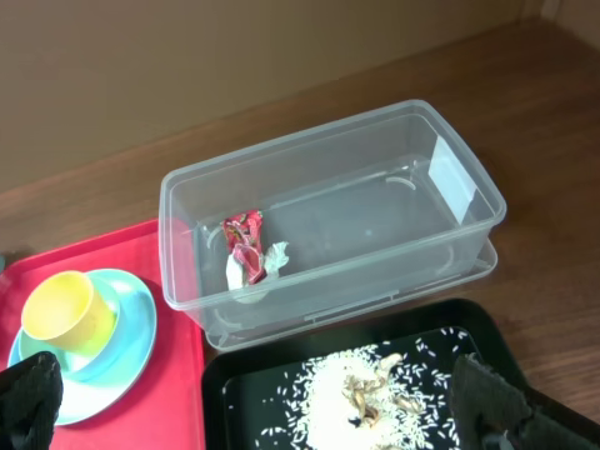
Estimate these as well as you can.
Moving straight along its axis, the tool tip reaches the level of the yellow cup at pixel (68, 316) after 10 inches.
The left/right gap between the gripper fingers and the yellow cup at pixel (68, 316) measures 8 inches left.
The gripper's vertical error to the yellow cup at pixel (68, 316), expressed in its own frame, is 7 inches down.
